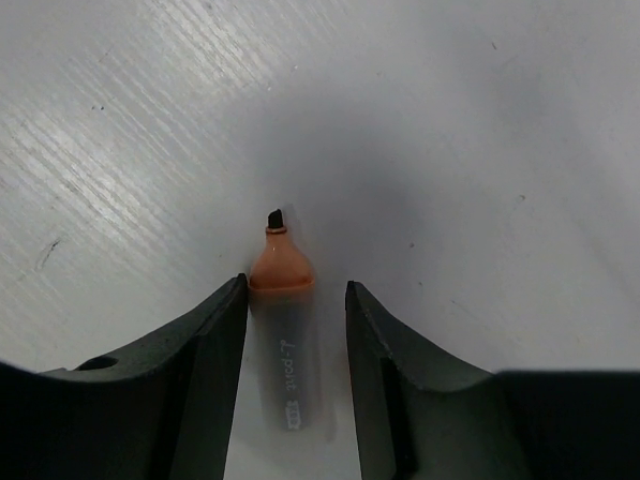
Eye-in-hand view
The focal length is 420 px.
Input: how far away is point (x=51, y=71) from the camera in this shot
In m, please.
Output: 0.129
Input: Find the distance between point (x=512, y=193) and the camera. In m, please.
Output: 0.153
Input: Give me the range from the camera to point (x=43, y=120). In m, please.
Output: 0.133
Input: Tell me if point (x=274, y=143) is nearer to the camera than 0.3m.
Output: Yes
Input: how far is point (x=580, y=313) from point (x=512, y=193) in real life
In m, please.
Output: 0.061
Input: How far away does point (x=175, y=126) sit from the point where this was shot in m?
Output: 0.137
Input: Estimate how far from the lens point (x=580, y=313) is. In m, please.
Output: 0.170
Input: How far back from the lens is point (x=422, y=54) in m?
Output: 0.137
